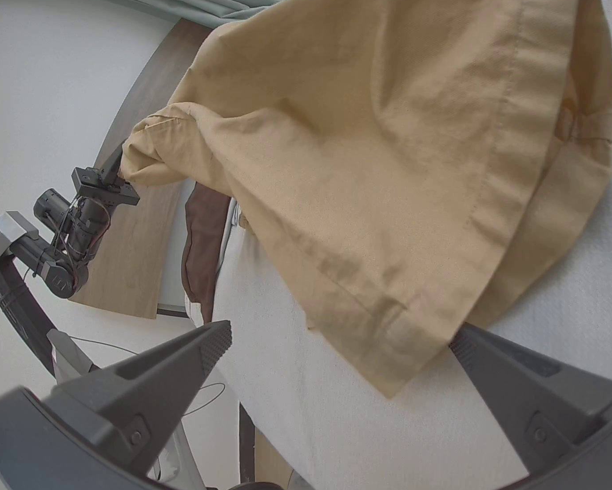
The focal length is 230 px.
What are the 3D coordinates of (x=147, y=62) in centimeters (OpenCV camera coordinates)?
(-81.2, -82.9, 79.1)

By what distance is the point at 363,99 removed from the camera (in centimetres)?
10.7

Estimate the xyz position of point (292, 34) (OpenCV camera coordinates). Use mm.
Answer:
(-11, -115, 96)

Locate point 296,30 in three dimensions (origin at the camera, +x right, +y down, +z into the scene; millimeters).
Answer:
(-9, -115, 93)

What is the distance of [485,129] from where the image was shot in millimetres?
62

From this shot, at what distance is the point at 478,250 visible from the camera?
7.7 centimetres

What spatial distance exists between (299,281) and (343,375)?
89 mm

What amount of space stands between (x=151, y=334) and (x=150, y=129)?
92.5 centimetres

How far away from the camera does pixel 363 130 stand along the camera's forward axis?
4.57 inches

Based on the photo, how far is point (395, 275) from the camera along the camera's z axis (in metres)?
0.088

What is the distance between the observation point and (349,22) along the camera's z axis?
0.078m

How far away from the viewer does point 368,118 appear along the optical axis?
0.111 meters

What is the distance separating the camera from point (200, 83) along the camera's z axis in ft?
0.646

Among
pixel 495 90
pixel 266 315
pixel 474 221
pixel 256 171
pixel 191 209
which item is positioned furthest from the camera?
pixel 191 209

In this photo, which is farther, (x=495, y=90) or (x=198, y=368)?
(x=198, y=368)

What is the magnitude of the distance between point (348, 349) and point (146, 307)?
99.3 centimetres

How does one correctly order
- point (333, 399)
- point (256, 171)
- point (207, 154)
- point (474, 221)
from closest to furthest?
point (474, 221) < point (256, 171) < point (333, 399) < point (207, 154)

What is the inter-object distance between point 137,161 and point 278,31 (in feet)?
0.831

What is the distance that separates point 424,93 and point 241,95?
0.152 m

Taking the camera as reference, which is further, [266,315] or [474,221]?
[266,315]

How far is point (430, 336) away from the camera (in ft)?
0.263

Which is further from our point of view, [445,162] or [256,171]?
[256,171]

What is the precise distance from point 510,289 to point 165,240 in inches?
40.72
